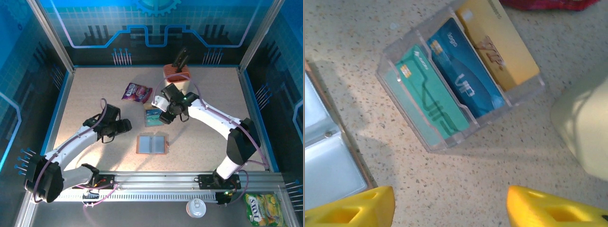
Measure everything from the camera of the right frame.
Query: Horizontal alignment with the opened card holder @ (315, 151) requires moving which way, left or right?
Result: My answer: left.
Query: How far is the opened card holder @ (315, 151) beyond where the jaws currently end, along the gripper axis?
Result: 9.0 cm.
